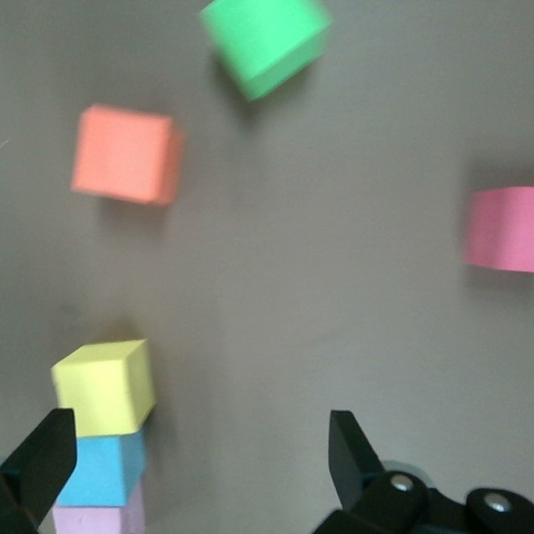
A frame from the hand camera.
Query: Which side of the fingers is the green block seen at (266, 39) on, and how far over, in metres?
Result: right 0.04
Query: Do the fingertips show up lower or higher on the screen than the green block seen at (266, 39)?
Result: lower
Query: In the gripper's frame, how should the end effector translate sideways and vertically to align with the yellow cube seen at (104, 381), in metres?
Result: left 0.09, down 0.04
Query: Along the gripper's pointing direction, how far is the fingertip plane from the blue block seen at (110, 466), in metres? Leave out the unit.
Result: 0.18
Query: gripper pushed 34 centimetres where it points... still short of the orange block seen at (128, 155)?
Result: no
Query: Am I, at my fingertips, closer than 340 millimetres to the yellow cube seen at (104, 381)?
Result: yes
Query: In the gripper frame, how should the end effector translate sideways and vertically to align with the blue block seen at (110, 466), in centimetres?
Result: left 9, down 11
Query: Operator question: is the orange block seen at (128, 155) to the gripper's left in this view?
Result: yes
